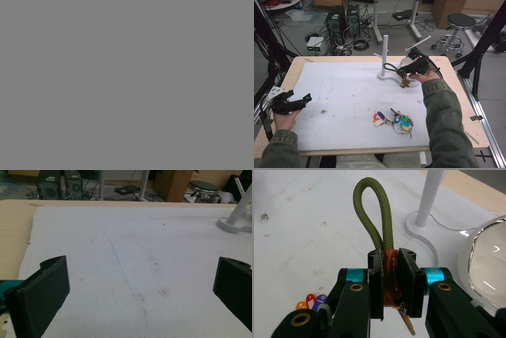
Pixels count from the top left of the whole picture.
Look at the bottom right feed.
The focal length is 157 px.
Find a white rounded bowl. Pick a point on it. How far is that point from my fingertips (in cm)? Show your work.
Where the fingertips would meet: at (386, 268), depth ≈ 11.2 cm
White rounded bowl: at (499, 267), depth ≈ 25.2 cm
Forward = object depth − fingertip depth = 25.2 − 11.2 = 14.0 cm
Right of the fingertips ≈ 19.5 cm
Down from the fingertips ≈ 0.9 cm
Total distance = √(forward² + right² + down²) = √(14.0² + 19.5² + 0.9²) = 24.0 cm
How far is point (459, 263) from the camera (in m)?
0.223
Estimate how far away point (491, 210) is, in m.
0.315
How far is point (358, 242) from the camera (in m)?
0.319
